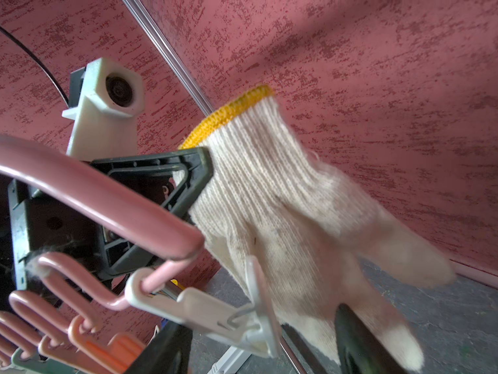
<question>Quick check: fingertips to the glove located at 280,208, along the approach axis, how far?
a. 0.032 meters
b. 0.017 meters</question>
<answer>a</answer>
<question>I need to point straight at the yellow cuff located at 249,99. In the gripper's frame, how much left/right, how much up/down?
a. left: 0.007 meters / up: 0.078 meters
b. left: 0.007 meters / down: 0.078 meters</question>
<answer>a</answer>
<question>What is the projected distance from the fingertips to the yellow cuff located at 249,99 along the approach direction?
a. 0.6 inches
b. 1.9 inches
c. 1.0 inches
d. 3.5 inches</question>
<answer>b</answer>
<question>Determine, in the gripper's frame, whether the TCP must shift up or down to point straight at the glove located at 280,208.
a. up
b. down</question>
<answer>a</answer>
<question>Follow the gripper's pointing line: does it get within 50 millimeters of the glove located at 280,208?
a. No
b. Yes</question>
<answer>b</answer>
